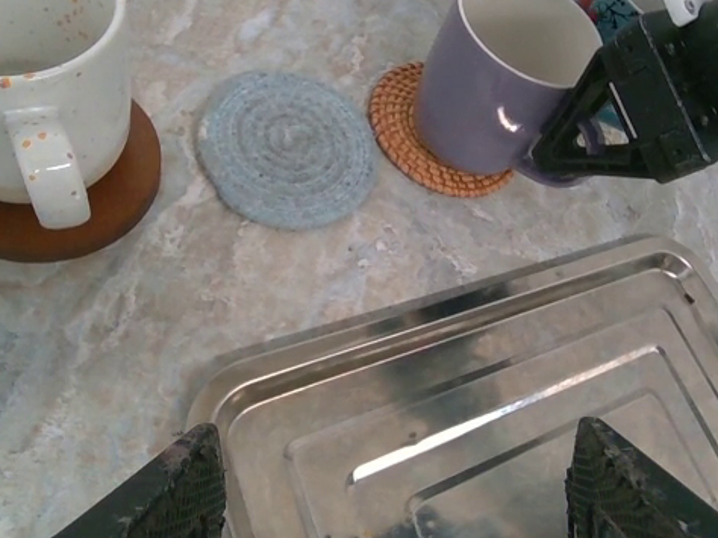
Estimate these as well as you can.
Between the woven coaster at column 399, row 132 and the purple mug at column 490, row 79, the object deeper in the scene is the woven coaster.
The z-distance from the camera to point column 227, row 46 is 370 mm.
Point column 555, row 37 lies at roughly 337 mm from the camera.
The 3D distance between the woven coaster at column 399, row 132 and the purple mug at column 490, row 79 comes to 90 mm.
